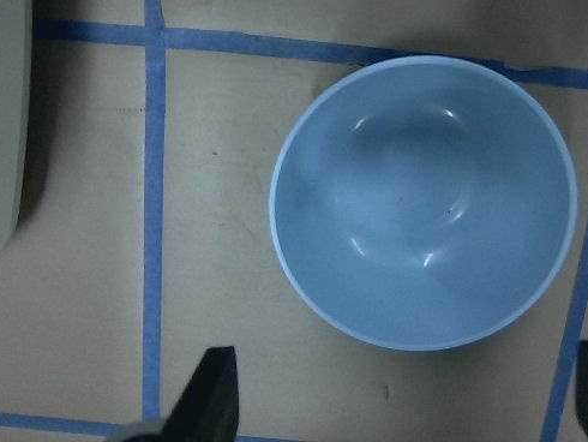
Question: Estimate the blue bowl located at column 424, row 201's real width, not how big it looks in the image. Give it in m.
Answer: Approximately 0.134 meters.

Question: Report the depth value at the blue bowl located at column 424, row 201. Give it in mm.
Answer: Approximately 296 millimeters.

